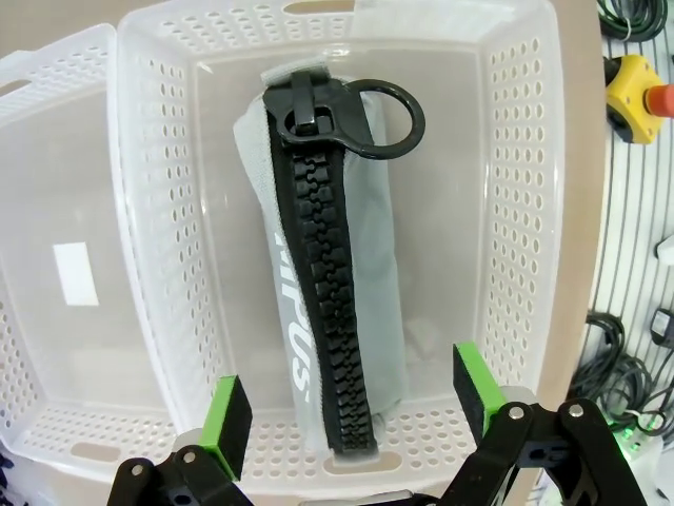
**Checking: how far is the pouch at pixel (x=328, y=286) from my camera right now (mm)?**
149 millimetres

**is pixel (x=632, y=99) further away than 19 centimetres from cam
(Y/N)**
Y

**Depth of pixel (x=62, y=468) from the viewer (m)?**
0.218 metres

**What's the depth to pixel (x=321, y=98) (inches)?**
5.7 inches

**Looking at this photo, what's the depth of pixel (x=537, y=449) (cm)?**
8.6 centimetres

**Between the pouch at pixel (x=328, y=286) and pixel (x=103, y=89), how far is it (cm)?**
20.8 centimetres

